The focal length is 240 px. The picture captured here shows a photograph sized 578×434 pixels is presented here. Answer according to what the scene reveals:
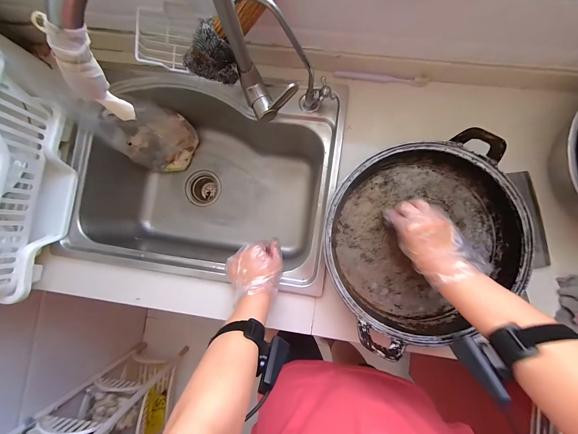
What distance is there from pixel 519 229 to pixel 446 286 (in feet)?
0.65

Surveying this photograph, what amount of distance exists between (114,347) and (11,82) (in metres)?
1.13

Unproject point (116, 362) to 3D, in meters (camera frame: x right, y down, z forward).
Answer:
(-0.794, 0.668, 1.119)

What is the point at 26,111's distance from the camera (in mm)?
441

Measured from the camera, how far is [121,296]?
58.1 cm

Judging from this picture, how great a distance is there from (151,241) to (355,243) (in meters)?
0.56

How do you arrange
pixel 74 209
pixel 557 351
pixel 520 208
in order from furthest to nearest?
pixel 74 209
pixel 520 208
pixel 557 351

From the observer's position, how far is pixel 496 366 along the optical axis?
28.5cm

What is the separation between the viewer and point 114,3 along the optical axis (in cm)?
43.6

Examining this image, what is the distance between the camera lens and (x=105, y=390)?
88.8cm

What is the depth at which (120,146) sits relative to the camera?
1.921ft

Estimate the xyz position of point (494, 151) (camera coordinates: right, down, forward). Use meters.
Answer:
(0.343, -0.110, 0.406)

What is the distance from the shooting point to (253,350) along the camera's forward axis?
12.23 inches

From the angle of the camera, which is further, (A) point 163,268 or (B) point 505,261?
(A) point 163,268

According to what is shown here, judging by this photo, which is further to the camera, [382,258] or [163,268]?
[163,268]

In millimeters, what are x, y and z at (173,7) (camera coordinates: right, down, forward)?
(-200, -363, 422)

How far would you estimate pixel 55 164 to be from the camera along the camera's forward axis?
49.0 cm

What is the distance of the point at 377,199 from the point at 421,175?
0.10m

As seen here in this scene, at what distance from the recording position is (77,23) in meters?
0.20

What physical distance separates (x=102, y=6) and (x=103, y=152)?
27.1cm

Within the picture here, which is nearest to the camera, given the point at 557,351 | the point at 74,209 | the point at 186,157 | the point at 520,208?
the point at 557,351

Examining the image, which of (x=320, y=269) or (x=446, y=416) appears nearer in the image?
(x=320, y=269)

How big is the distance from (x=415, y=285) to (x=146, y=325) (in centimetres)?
136.4
